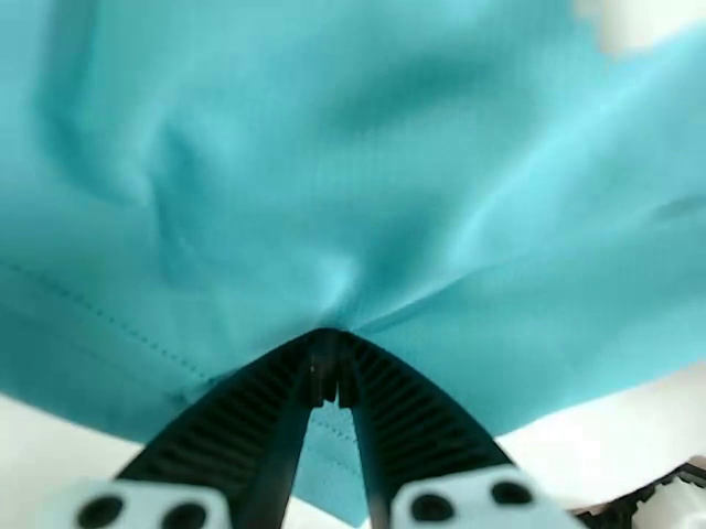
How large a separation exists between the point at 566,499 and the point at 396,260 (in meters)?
0.140

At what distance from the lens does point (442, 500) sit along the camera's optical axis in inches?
3.09

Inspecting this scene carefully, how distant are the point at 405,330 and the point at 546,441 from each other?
0.071 meters

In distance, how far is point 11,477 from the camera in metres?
0.113

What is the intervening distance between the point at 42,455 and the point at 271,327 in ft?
0.190

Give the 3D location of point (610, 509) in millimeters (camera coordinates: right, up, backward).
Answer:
(116, -110, -224)

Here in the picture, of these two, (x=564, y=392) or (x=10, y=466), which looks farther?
(x=564, y=392)

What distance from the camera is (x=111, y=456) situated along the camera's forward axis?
120mm

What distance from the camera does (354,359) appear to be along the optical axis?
112 millimetres

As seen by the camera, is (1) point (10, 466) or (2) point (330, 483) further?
(2) point (330, 483)

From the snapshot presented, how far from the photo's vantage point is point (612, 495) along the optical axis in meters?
0.202

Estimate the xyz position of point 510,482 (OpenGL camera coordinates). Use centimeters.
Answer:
(2.6, -3.6, -8.2)

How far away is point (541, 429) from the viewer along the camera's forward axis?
15.6 cm

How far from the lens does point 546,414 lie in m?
0.152

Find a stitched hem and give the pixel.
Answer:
(98,319)

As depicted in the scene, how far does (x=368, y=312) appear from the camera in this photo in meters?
0.125

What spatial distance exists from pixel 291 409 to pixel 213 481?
0.021 metres

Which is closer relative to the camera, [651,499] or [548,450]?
[548,450]
